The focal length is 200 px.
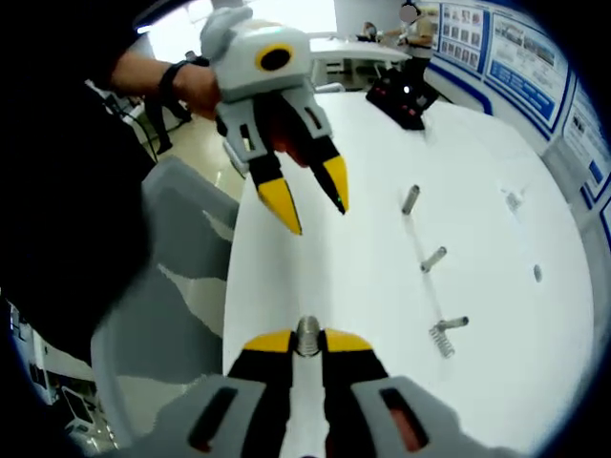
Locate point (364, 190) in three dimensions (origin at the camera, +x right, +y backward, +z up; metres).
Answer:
(0.095, -0.328, 0.079)

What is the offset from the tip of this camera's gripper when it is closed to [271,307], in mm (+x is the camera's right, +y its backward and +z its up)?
(-53, -123, -32)

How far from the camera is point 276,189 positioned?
146 mm

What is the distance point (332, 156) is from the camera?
0.156m

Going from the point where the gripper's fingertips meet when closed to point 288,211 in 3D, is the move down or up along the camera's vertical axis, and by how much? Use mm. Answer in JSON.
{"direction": "up", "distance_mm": 81}

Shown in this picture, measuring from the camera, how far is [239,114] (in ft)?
0.439

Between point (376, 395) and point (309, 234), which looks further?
point (309, 234)

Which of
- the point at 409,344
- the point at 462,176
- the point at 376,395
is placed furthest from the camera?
the point at 462,176

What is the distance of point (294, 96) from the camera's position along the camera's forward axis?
0.144 meters

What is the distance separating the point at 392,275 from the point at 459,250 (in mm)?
130

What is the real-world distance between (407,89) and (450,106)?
12.77 inches

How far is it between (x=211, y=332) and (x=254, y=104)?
12.90 inches

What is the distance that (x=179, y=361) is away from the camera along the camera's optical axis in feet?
0.718

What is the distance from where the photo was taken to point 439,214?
0.289 meters

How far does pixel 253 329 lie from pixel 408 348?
0.660 ft

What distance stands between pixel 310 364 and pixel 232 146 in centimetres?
24.3

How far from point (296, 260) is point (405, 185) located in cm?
23.3

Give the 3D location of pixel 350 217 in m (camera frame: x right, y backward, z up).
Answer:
(0.065, -0.304, 0.030)

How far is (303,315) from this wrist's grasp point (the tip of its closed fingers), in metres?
0.121

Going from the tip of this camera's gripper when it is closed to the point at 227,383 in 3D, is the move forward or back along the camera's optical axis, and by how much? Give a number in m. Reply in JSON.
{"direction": "back", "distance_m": 0.076}

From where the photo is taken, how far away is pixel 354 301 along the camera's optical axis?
241mm

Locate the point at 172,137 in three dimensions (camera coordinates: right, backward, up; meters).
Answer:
(-2.100, -2.290, 1.523)

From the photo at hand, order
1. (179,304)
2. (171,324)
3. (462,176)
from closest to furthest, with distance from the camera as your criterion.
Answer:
(171,324) < (179,304) < (462,176)

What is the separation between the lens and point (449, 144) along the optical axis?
0.382m

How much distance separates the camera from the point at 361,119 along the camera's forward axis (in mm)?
450

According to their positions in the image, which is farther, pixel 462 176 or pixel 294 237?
pixel 462 176
